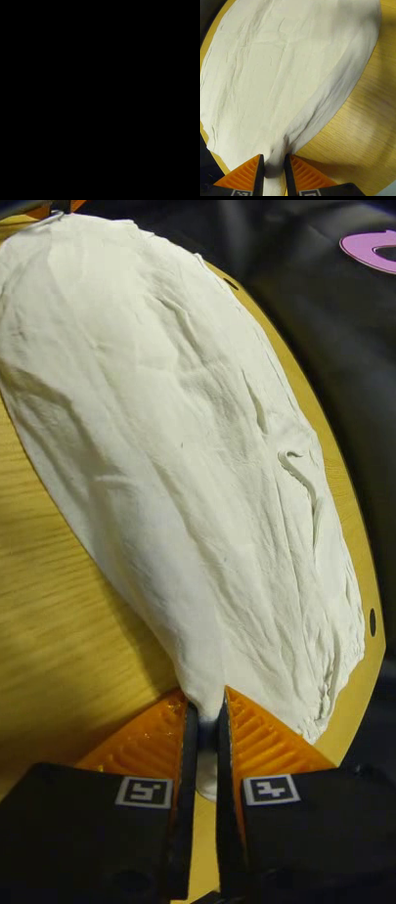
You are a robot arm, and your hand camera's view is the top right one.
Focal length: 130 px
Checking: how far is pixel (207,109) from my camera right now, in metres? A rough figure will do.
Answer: It's roughly 0.27 m from the lens.
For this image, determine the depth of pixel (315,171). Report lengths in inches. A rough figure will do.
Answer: Somewhere near 4 in.
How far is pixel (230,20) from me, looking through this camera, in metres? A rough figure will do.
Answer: The depth is 0.27 m.
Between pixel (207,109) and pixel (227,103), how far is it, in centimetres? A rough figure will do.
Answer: I get 13 cm.
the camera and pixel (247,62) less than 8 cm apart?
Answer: no
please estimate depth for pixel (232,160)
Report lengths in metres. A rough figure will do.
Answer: That's 0.18 m.
